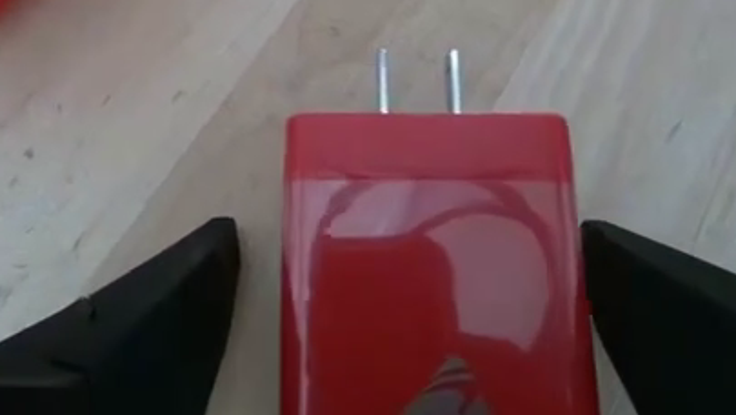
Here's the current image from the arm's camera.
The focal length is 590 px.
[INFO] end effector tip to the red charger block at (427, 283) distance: 2 cm
